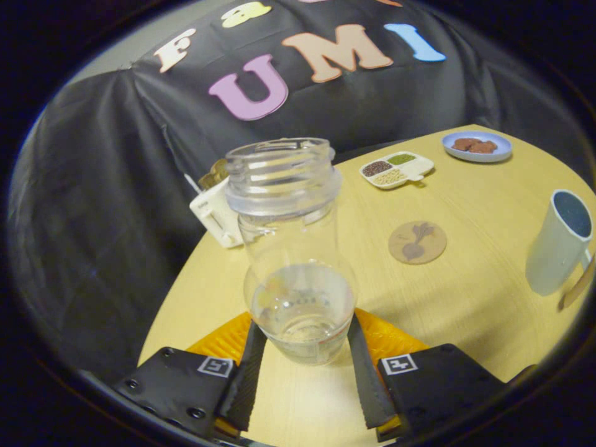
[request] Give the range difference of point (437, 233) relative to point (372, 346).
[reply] 148mm
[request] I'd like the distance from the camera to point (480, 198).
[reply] 236mm
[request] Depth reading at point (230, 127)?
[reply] 648mm
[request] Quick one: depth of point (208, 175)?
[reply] 407mm
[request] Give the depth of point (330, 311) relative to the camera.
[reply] 93mm
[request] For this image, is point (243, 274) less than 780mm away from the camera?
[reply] yes
